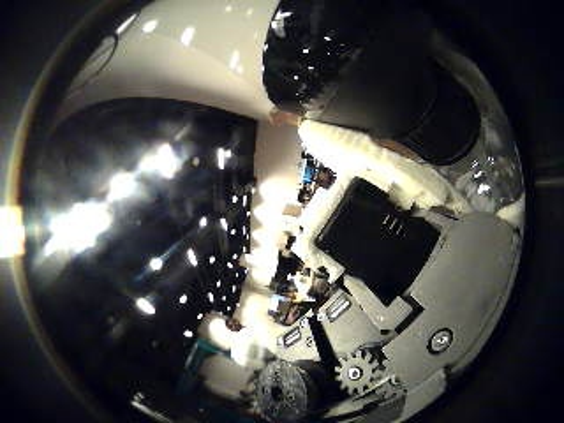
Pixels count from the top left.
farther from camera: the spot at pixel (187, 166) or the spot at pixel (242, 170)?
The spot at pixel (242, 170).

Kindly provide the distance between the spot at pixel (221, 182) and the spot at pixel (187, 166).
Roughly 1.53 meters.

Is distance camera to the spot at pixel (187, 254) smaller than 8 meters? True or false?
True.

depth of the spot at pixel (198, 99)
Roughly 2.15 meters.

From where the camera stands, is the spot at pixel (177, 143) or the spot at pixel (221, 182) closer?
The spot at pixel (177, 143).

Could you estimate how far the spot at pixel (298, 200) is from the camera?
Roughly 5.86 meters.

